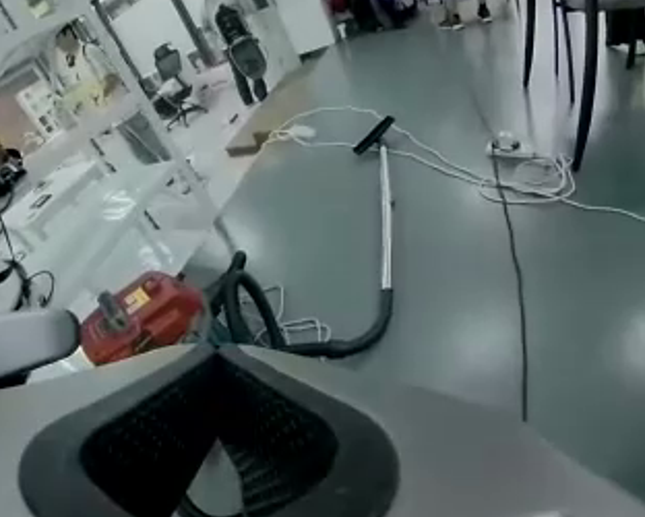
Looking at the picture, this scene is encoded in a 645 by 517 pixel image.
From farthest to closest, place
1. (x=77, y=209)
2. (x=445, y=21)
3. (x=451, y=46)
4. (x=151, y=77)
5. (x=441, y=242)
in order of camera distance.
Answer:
(x=151, y=77) > (x=445, y=21) > (x=451, y=46) > (x=77, y=209) > (x=441, y=242)

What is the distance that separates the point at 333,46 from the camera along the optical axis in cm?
311.3

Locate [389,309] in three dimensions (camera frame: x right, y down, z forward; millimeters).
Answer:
(195, 147, 961)

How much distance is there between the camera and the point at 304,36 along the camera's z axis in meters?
3.192

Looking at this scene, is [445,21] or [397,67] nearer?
[397,67]

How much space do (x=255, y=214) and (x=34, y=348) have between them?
1.393m

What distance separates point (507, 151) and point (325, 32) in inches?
116.20

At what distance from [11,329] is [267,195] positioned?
148.5 centimetres

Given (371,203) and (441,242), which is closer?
(441,242)

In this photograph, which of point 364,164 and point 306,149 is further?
point 306,149

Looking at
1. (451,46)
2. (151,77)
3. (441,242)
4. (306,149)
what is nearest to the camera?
(441,242)

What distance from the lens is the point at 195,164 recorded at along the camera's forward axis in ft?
9.394

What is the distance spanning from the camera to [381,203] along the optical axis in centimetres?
126.5

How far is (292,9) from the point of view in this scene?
9.699ft

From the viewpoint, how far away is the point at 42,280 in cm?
85.7

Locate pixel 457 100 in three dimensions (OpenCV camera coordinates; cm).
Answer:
(77.6, -80.1, 158.8)

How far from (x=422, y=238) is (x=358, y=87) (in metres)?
1.501

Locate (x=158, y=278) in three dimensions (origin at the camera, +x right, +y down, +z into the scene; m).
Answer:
(-0.384, 0.061, 0.686)

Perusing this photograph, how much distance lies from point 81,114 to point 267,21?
3.234 metres

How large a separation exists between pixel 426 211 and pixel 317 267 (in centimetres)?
44.5

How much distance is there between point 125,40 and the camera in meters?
4.031

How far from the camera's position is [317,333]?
983 millimetres

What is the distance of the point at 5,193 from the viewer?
578mm
